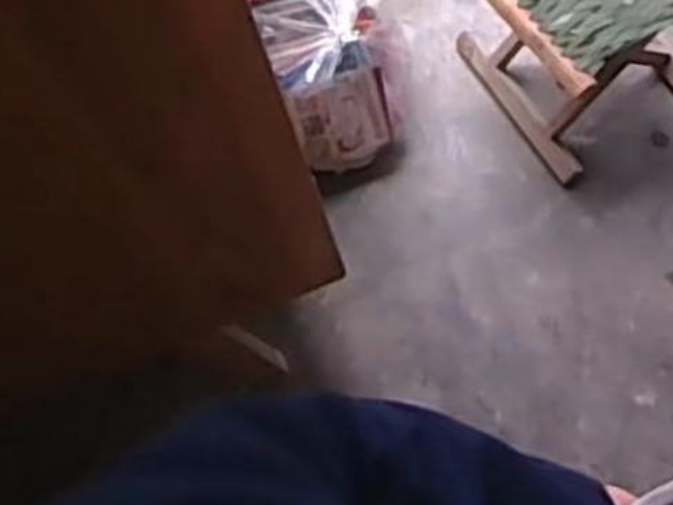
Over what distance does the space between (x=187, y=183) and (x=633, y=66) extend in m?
0.81

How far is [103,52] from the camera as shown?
73.5 cm

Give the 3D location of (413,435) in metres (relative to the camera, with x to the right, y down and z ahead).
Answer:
(0.032, 0.071, 0.429)

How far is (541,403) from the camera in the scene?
1.38 m

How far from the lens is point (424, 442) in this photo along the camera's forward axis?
16.88 inches

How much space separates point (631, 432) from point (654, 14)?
0.53 m

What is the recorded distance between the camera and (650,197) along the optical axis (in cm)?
144.3

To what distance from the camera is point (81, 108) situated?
0.79 metres

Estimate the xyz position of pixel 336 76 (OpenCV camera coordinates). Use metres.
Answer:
(0.002, -0.228, 1.370)

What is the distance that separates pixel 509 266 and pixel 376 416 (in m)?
1.03

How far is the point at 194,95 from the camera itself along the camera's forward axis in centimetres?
79.5

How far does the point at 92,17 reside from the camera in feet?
2.29

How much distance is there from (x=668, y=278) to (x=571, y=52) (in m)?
0.35

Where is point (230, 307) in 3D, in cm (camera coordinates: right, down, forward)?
(-11.4, 5.9, 123.0)

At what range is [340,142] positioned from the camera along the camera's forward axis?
1444 millimetres

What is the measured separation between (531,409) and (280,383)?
32.8cm

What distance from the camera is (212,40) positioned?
74.0 centimetres
